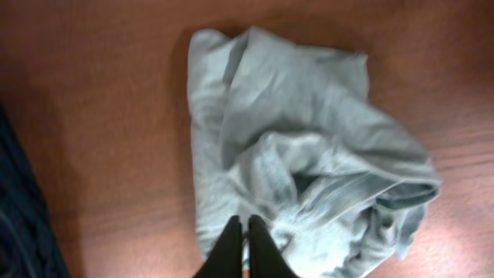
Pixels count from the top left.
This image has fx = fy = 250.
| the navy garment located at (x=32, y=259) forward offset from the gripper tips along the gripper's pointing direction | 89 millimetres. |
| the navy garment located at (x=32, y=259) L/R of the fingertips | Left. |
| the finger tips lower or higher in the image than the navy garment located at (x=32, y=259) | Higher. |
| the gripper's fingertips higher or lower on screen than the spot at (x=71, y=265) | Higher. |
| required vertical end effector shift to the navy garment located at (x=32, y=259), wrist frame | 132 millimetres down. |
